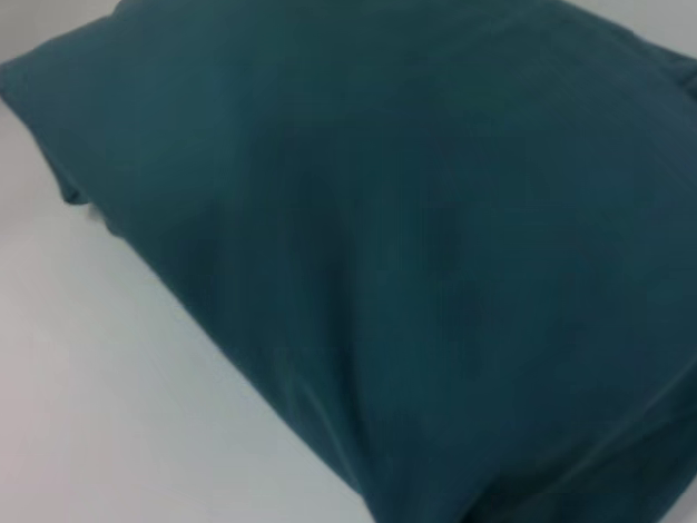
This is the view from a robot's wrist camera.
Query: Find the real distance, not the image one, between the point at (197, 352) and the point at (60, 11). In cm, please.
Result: Estimated: 19.4 cm.
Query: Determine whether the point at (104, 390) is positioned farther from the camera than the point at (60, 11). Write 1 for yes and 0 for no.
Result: 0
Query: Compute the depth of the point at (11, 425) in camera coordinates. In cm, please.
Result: Depth: 24.3 cm.
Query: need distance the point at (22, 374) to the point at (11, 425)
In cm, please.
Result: They're about 1.9 cm apart.
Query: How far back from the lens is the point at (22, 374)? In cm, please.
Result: Estimated at 25.0 cm.
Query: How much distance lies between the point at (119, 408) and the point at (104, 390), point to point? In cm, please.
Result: It comes to 1.0 cm.
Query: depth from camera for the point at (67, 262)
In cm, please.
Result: It's 26.9 cm away.
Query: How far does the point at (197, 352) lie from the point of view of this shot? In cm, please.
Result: Estimated at 24.6 cm.
